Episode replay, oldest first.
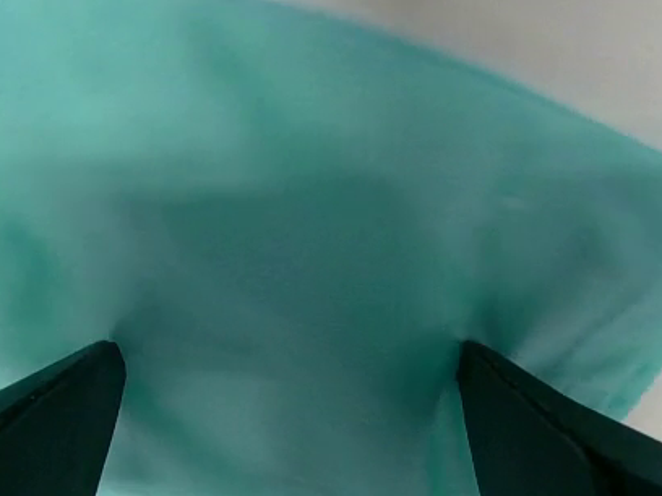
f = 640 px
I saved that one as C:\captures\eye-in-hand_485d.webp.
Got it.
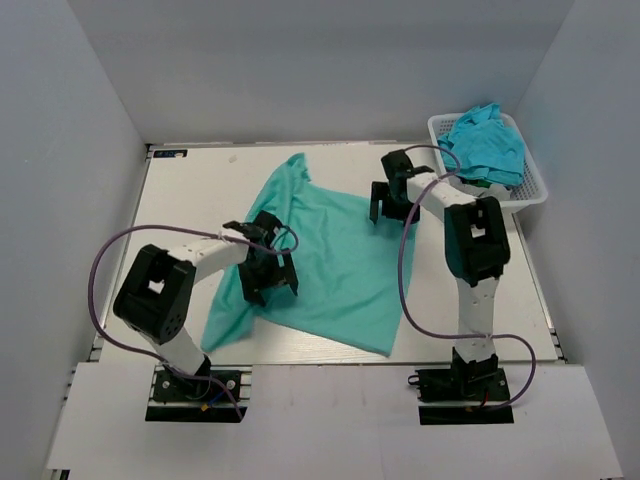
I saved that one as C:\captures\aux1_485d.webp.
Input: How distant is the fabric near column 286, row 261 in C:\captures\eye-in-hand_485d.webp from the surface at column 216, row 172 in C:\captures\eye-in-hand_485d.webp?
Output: Roughly 2.4 cm
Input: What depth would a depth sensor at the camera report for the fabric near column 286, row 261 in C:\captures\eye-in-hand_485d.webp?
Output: Roughly 13.7 cm
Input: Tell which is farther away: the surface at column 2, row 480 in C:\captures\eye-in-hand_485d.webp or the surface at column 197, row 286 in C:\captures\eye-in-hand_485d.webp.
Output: The surface at column 197, row 286 in C:\captures\eye-in-hand_485d.webp
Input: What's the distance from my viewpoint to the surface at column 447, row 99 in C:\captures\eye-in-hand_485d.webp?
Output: Roughly 12.3 cm
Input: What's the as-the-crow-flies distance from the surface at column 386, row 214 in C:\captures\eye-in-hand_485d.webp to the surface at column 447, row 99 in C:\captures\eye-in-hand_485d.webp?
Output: Roughly 2.6 cm
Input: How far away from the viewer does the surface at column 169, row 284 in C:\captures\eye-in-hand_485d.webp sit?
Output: Roughly 14.0 cm
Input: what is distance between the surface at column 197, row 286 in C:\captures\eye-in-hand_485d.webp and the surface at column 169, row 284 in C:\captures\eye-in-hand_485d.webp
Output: Roughly 0.6 cm
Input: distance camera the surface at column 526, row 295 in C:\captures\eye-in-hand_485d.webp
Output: Roughly 14.1 cm
